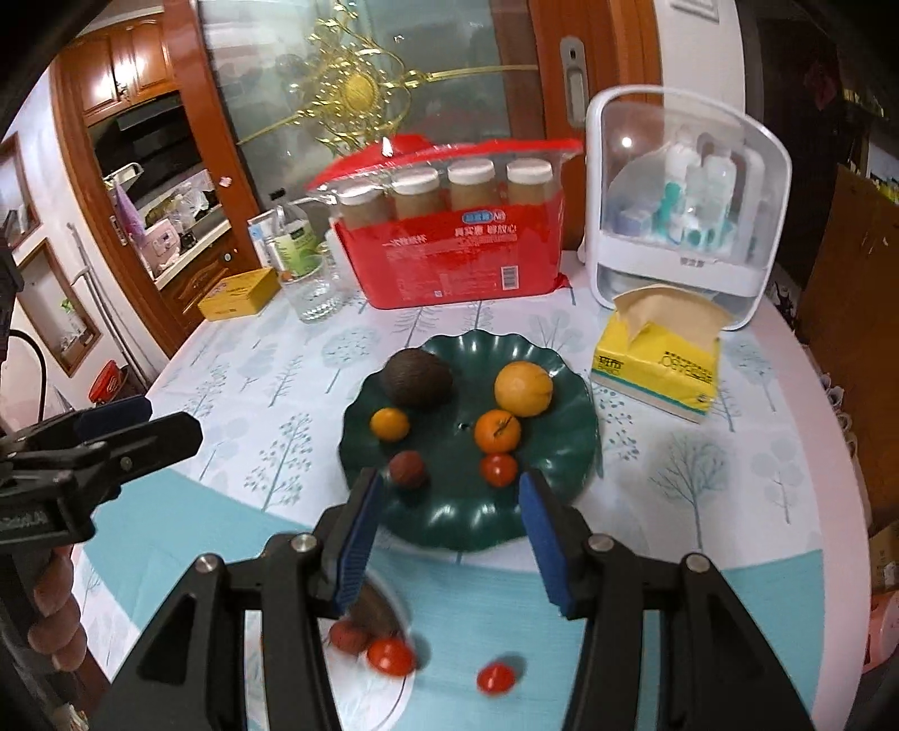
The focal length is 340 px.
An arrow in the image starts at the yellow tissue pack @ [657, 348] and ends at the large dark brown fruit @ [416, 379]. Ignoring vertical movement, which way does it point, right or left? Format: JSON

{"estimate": "left"}

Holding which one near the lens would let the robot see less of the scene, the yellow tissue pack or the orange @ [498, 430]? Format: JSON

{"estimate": "the yellow tissue pack"}

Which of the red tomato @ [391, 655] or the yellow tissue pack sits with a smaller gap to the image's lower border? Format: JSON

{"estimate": "the red tomato"}

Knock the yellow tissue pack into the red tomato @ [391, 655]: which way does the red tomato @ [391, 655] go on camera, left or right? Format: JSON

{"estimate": "left"}

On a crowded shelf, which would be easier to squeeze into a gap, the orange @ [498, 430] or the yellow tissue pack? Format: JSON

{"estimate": "the orange"}

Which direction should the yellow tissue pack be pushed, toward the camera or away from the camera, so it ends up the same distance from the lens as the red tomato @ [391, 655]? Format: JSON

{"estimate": "toward the camera"}

